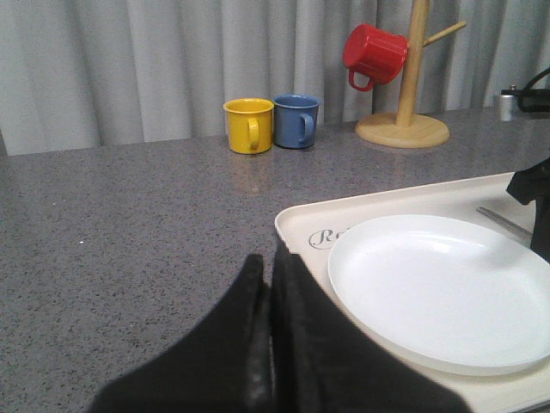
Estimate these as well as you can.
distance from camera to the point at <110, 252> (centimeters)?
41.0 cm.
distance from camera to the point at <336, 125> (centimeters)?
75.7 cm.
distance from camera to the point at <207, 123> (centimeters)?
71.7 cm.
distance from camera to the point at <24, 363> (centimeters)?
29.3 cm.
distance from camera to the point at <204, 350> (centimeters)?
7.0 cm.
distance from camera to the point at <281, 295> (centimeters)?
10.3 cm.
